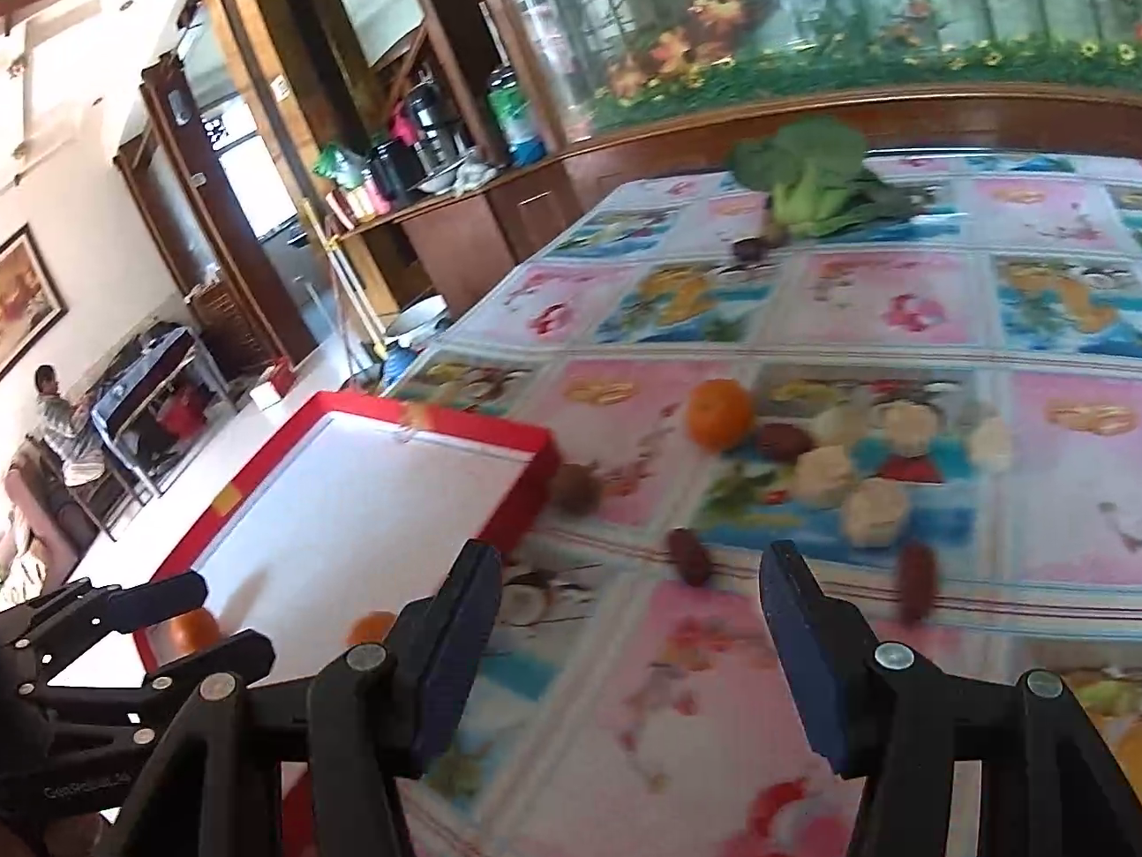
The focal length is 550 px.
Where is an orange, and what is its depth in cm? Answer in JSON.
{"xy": [722, 406], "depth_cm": 24.2}
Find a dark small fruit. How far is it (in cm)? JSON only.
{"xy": [687, 553], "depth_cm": 20.0}
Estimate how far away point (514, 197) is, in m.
1.401
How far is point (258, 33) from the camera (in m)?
1.296
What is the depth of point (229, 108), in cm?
318.4
